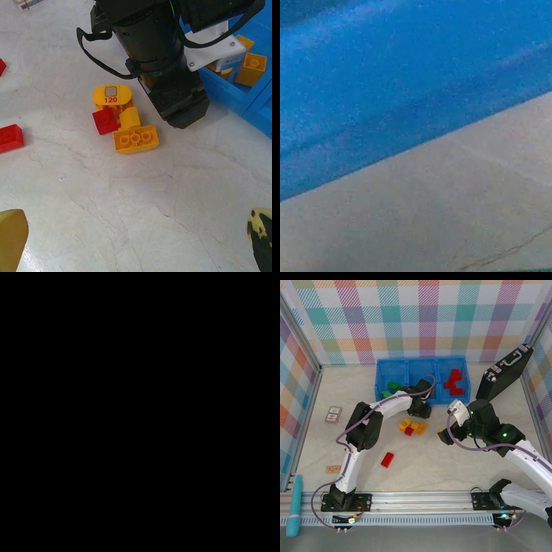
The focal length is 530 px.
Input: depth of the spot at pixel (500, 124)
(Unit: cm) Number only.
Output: 9.3
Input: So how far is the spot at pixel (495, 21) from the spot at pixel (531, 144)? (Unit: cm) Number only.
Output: 5.9
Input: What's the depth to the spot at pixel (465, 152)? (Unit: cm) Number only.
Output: 9.5
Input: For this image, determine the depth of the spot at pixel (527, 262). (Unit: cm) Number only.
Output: 9.7
